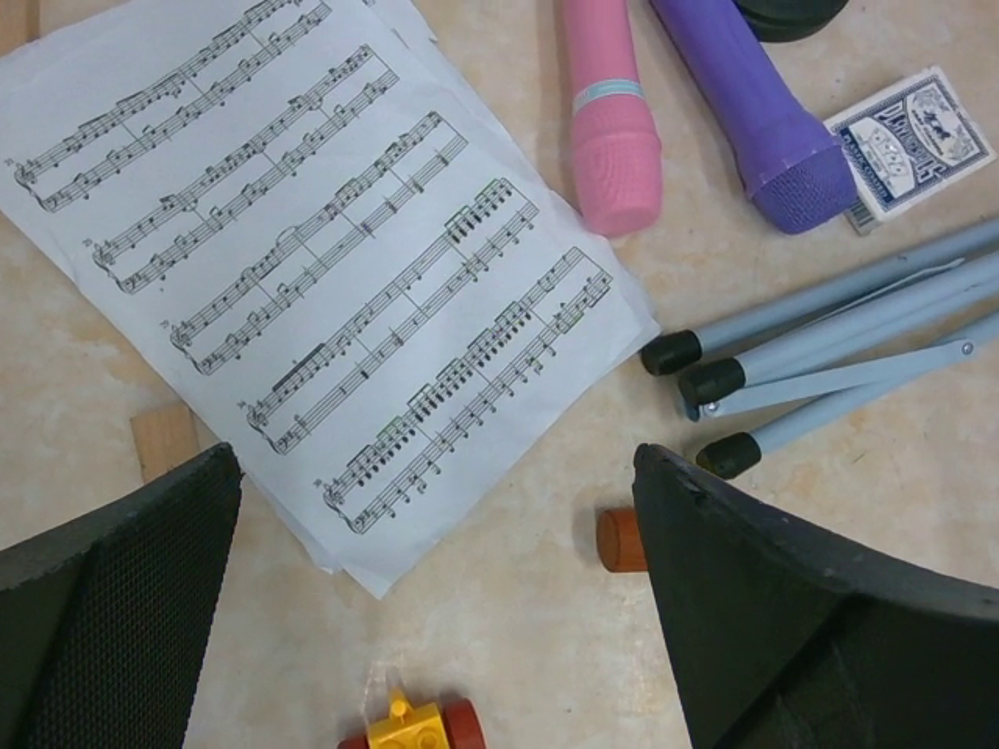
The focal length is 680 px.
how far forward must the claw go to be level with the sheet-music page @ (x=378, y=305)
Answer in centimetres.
About 16.3 centimetres
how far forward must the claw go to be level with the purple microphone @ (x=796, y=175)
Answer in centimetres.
About 21.0 centimetres
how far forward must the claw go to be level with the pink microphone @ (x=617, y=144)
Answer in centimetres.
About 21.3 centimetres
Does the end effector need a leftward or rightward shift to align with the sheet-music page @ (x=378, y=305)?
Left
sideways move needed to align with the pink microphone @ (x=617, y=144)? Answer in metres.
Right by 0.087 metres
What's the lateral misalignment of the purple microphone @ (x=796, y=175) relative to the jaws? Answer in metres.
Right by 0.179 metres
